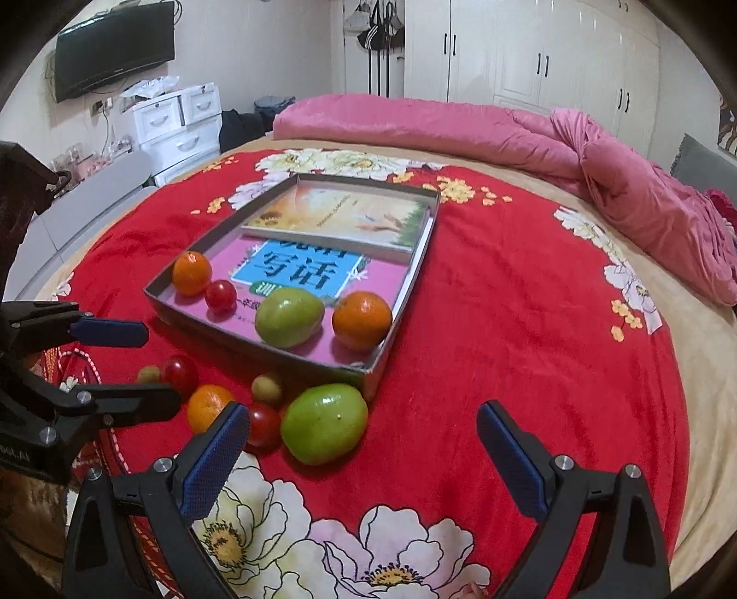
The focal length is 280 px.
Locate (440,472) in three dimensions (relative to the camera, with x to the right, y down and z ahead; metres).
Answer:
(0.043, 0.085, 0.141)

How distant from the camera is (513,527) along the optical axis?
4.45 inches

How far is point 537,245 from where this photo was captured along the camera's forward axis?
29.1 centimetres

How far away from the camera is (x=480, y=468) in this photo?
0.141m

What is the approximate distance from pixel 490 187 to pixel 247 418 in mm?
470

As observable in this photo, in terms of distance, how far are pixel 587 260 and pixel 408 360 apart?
28.2cm

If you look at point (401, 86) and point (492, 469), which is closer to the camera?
point (492, 469)

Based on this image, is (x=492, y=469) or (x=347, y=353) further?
(x=347, y=353)

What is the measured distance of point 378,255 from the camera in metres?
0.278

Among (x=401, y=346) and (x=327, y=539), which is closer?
(x=327, y=539)

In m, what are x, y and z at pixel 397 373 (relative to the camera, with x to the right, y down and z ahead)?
(0.022, 0.035, 0.189)

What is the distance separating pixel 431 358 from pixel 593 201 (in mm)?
667

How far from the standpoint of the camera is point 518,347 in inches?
7.99

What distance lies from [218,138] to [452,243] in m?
1.631

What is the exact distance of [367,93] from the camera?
2488 millimetres

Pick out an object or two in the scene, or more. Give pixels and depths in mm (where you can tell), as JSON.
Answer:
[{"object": "green fruit", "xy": [324, 424], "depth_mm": 141}, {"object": "rolled pink quilt", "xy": [460, 124], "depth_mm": 575}, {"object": "grey shallow box", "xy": [259, 347], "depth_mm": 165}, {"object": "wall television", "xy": [113, 48]}]

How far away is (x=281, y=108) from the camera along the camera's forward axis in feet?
5.434

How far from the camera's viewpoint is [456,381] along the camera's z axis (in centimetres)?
18.2
